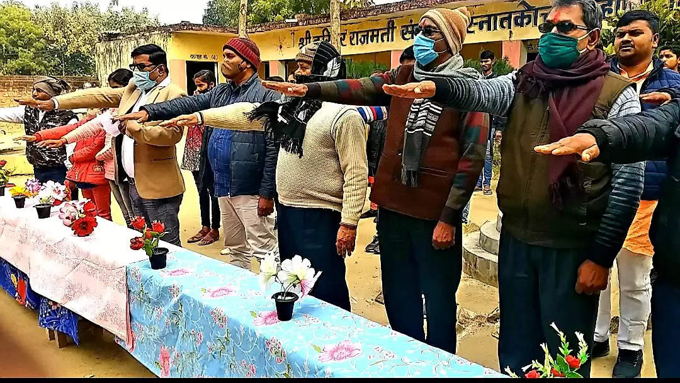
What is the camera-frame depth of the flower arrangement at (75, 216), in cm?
293.6
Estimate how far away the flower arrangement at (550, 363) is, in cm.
125.4
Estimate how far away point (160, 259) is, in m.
2.371
